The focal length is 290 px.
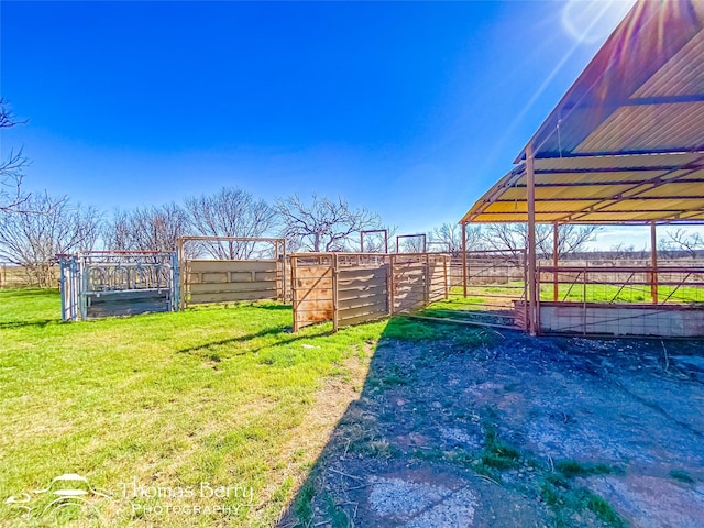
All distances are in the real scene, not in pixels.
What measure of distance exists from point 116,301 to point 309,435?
8255 mm

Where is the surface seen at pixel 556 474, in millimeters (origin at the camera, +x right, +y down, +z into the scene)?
(1334, 1377, 1882)

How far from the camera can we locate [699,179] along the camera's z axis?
20.9 feet

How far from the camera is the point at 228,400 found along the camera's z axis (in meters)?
2.99

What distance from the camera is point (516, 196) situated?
23.3ft

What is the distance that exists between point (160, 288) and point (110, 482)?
7.69 m

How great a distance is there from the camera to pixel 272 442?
89.6 inches

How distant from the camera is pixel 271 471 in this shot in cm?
196

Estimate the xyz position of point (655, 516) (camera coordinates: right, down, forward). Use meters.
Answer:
(1.62, 1.35, 1.54)

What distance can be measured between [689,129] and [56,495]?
7879 millimetres

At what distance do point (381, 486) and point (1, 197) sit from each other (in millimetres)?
5810

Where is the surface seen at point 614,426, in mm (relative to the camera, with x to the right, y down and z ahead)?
(2250, 1392, 2469)

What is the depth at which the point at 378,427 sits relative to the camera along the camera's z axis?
2.54 meters

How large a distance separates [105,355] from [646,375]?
7461mm

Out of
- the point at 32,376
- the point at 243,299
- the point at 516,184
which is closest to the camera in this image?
the point at 32,376

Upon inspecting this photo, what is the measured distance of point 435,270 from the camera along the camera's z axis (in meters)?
8.91

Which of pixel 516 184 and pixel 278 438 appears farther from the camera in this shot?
pixel 516 184

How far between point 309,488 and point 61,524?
1.31 metres

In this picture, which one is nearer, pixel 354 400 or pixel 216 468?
pixel 216 468

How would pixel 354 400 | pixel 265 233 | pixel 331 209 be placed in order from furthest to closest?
pixel 265 233
pixel 331 209
pixel 354 400

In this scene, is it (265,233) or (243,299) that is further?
(265,233)

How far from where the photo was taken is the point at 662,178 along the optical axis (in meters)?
6.11

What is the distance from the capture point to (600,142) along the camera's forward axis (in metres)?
4.57
